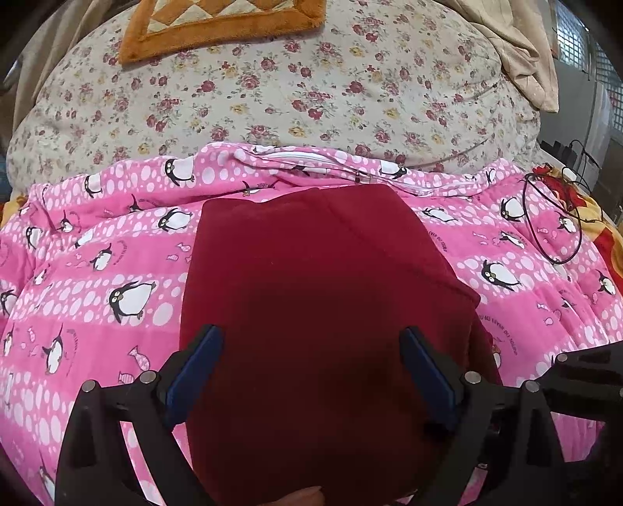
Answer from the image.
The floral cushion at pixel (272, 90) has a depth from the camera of 12.5 in.
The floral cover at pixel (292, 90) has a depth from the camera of 12.8 in.
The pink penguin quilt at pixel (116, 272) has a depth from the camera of 7.7 in.
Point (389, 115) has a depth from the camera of 13.6 in.
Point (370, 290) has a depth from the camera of 5.3 in.
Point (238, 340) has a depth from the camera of 4.6 in.
